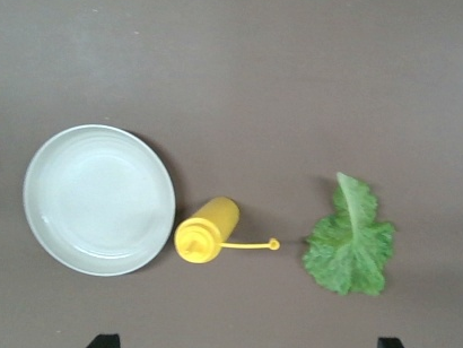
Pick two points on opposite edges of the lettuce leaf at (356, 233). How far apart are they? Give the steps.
Real span ≈ 13.8 cm
Edge pixels: (334, 290), (372, 195)
Span in the image = √((372 - 334)² + (290 - 195)²) = 102 px
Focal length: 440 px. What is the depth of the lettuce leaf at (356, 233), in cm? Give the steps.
Depth = focal length × real span / span in the image = 440 × 13.8 / 102 = 59.5 cm
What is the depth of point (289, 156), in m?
0.57
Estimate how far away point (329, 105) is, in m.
0.56
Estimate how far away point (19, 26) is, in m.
0.55
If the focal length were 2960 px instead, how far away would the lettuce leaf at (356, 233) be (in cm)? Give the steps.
Depth = focal length × real span / span in the image = 2960 × 13.8 / 102 = 400.5 cm
